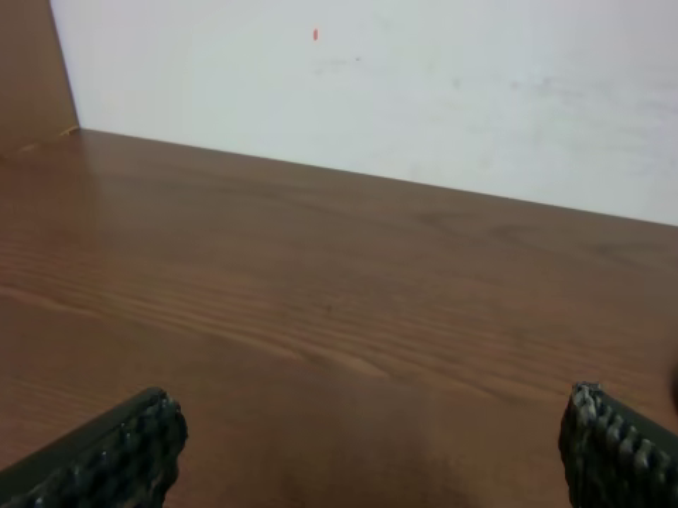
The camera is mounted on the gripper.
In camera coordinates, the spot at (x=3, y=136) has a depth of 58.1 centimetres.
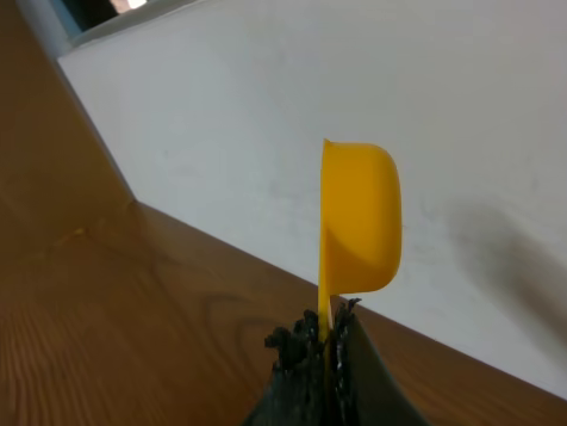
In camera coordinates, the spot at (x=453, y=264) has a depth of 31.3 centimetres.
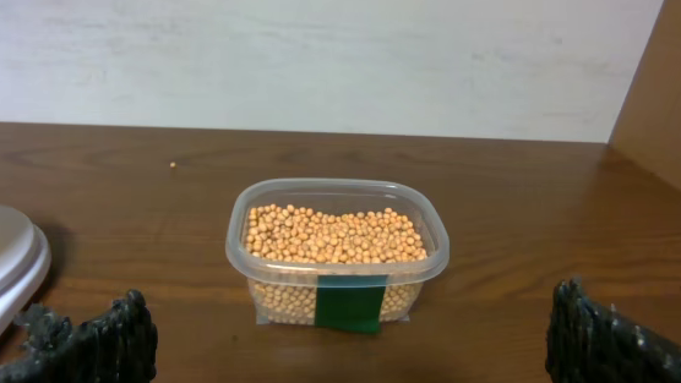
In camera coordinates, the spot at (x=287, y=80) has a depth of 57.2 centimetres.
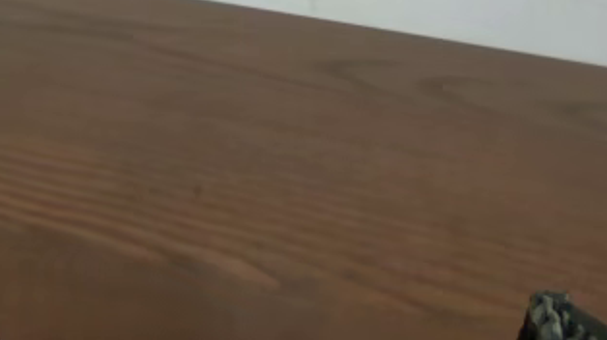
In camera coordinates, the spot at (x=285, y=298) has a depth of 31.7 centimetres.
